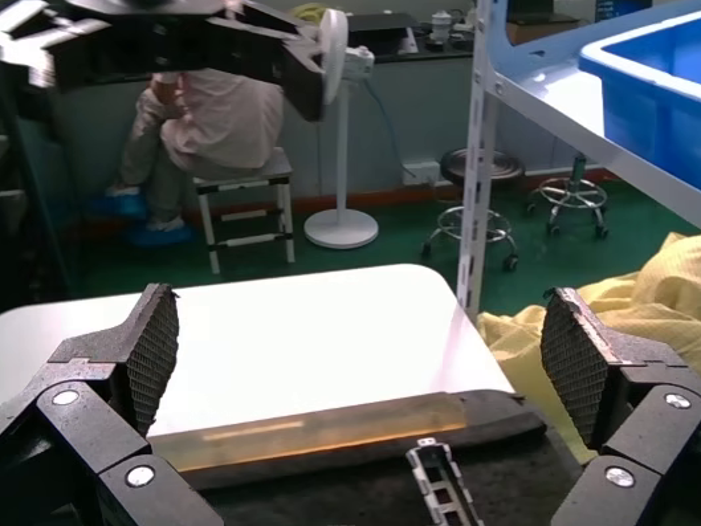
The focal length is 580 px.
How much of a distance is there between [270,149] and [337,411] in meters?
1.771

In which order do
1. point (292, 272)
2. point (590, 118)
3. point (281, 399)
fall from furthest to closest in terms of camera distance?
point (292, 272), point (281, 399), point (590, 118)

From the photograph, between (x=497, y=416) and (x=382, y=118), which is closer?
(x=497, y=416)

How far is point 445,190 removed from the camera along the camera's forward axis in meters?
2.914

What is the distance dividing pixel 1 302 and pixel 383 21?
193.3 cm

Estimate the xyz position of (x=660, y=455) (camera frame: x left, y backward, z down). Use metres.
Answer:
(-0.047, -0.088, 0.029)

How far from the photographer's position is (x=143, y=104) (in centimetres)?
226.5

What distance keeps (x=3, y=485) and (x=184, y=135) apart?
2154 millimetres

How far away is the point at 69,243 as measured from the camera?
2094 mm

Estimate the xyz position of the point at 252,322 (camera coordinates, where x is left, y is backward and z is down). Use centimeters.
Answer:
(11.8, -69.2, 7.2)

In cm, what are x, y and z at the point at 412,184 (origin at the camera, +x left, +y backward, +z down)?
(-30.6, -288.5, -38.7)

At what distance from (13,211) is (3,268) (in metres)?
0.194

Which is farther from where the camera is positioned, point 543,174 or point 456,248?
point 543,174

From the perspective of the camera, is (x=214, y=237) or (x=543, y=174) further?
(x=543, y=174)

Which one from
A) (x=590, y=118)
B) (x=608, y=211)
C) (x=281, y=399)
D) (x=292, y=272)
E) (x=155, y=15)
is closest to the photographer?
(x=155, y=15)

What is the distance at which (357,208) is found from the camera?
2.875 metres

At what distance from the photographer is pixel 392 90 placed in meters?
2.632

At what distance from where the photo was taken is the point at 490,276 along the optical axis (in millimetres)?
2366

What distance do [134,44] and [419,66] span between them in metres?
2.479

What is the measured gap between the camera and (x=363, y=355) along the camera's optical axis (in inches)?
25.33

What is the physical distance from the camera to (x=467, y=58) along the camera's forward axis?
8.633ft

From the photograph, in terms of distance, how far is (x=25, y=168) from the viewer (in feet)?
5.554

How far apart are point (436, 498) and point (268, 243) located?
7.233 ft
